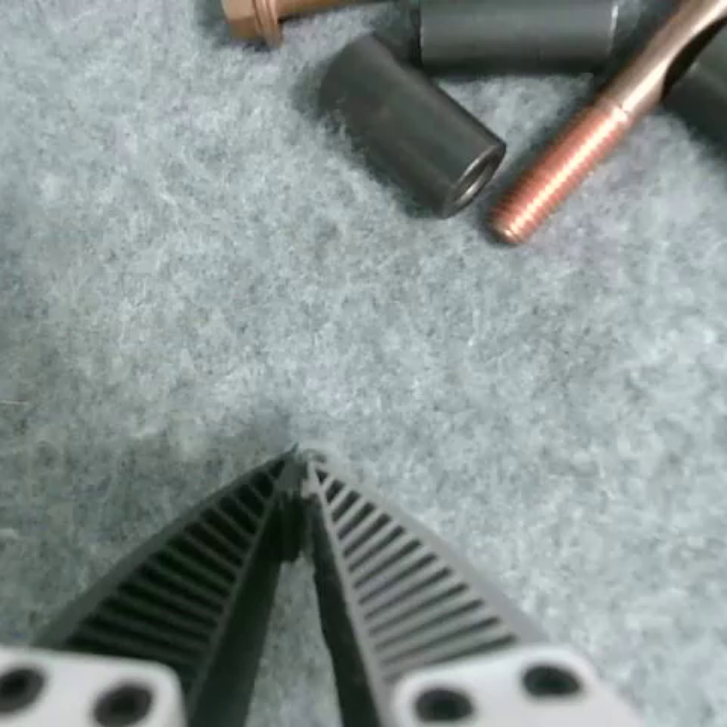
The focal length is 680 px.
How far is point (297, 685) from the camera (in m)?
0.133
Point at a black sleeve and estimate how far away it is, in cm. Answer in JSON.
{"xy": [411, 126], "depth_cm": 12.4}
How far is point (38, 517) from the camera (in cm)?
14.6
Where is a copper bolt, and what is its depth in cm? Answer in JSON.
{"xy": [606, 123], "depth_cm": 12.0}
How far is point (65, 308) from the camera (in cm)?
14.8
